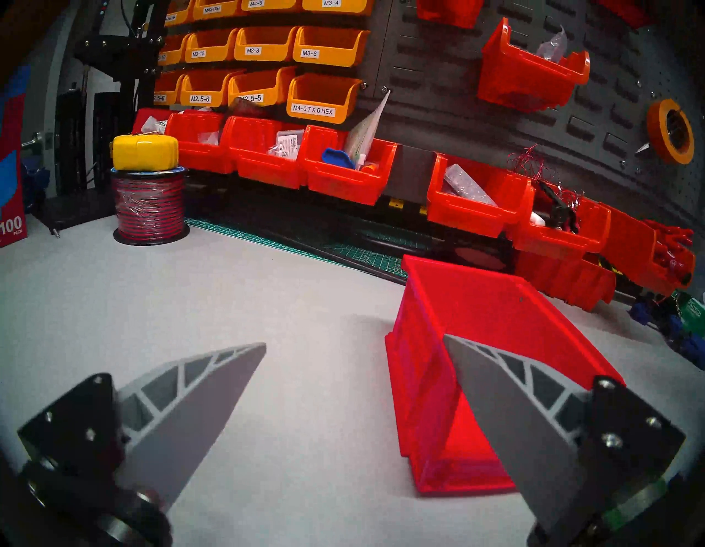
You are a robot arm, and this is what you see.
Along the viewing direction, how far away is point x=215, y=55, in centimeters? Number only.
35.3

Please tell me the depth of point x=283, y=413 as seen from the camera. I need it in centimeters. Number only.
15.3

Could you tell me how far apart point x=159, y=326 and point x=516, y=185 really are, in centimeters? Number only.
37.0

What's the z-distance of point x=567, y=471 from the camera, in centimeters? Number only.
4.6

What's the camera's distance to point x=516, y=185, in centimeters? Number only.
27.9

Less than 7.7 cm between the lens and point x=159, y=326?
No.

